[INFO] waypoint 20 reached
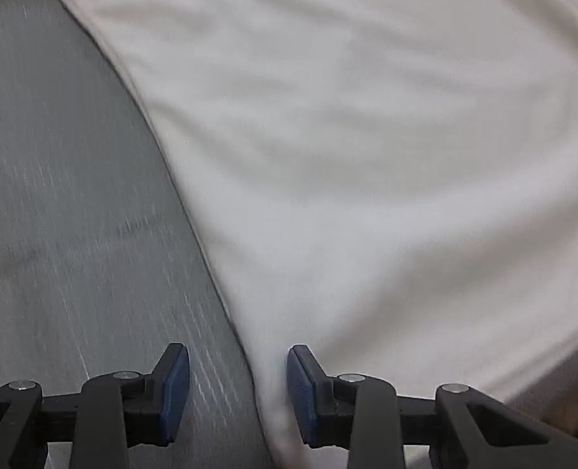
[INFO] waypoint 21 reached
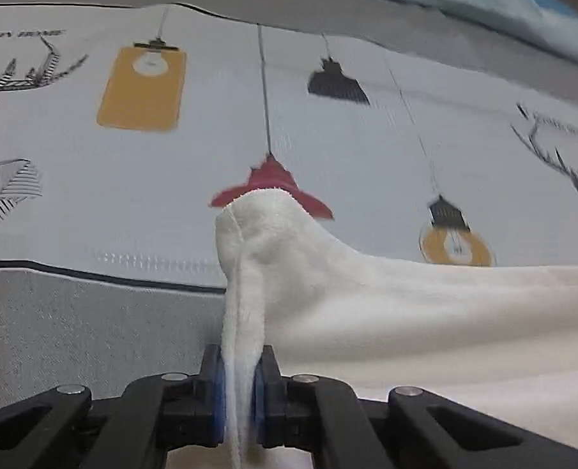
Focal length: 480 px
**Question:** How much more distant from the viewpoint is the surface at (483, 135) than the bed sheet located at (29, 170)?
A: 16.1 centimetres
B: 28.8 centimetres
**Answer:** A

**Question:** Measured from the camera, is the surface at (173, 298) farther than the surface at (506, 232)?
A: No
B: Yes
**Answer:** A

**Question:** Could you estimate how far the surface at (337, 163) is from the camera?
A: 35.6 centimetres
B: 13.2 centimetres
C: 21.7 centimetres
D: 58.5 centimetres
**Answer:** A

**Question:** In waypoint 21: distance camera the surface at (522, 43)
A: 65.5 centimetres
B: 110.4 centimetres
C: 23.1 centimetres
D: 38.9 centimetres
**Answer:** A

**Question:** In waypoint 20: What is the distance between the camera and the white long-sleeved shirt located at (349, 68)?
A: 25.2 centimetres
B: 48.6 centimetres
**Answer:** A

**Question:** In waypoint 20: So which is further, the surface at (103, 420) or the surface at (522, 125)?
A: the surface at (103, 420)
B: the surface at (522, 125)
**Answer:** B

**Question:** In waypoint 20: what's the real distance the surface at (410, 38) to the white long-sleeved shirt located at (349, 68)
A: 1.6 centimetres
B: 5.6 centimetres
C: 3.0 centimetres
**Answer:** B

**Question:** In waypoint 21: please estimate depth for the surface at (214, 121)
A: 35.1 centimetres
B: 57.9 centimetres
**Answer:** A

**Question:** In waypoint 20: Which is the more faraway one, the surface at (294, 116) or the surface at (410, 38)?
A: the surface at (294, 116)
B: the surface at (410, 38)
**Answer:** B

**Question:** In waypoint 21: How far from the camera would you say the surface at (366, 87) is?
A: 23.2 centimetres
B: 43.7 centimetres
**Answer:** B

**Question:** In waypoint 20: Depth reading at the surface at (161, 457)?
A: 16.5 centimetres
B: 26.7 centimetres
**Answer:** A

